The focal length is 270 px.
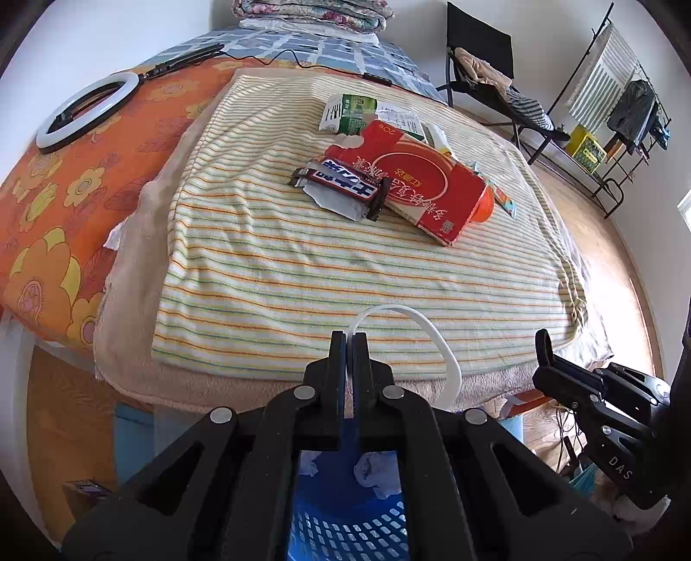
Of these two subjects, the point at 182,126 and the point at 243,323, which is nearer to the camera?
the point at 243,323

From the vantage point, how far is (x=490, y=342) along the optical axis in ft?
0.660

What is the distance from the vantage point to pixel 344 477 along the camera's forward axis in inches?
13.53

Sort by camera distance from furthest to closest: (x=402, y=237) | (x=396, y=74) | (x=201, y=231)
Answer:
(x=396, y=74) > (x=402, y=237) > (x=201, y=231)

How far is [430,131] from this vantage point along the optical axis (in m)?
0.337

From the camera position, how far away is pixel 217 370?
0.136 m

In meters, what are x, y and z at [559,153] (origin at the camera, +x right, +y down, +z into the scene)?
(1.873, -1.044, 1.603)

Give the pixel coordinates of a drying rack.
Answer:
(610, 161)

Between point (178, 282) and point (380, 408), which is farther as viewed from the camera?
point (178, 282)

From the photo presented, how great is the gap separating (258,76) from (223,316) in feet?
1.339

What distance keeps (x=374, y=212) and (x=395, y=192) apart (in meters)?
0.029

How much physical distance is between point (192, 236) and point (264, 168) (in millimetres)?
93

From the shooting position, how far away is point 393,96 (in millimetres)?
394

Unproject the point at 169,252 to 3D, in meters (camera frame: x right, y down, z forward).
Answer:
(-0.125, -0.014, 0.160)

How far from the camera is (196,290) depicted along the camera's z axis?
15.7 cm

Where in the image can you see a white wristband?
(436,341)

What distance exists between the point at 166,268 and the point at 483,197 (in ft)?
0.928

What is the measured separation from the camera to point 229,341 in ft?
0.482

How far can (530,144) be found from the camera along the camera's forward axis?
5.185ft
